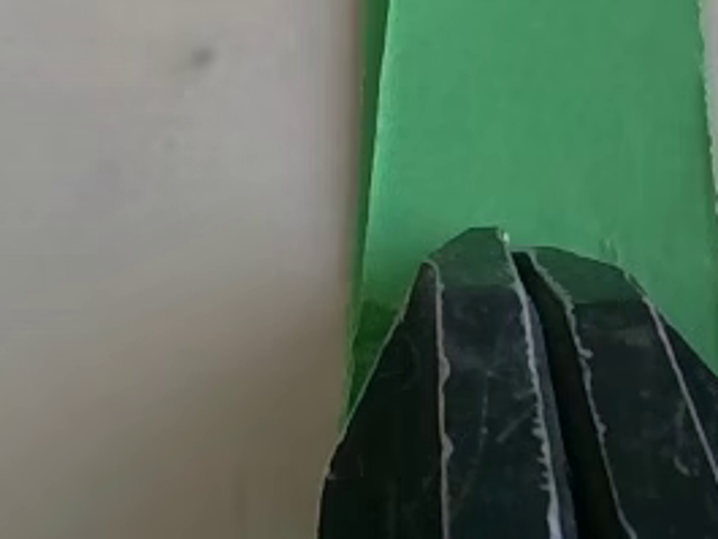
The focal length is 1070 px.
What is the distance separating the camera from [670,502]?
63 millimetres

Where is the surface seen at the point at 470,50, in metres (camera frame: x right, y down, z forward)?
(0.012, -0.024, 0.113)

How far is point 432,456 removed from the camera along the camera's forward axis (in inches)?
2.60

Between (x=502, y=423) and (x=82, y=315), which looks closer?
(x=502, y=423)

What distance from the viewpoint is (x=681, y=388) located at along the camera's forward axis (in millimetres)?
71

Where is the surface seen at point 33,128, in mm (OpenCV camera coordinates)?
(-36, -16, 120)

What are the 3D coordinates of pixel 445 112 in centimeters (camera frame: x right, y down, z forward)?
(0.9, -1.7, 11.1)

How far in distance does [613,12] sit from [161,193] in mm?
53

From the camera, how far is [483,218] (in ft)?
0.351

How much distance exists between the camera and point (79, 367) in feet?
0.361

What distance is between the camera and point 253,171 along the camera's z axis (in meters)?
0.114

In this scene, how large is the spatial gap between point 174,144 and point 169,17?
16 mm

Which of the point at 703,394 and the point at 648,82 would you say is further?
the point at 648,82

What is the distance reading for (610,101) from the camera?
109 millimetres

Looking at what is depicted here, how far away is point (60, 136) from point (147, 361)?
29 millimetres

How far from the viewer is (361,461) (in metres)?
0.070

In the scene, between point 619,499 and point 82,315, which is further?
point 82,315

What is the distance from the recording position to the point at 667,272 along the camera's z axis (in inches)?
4.05

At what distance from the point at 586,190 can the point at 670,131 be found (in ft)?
0.036

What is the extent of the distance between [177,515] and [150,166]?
0.121 feet

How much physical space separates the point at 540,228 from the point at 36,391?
0.053m
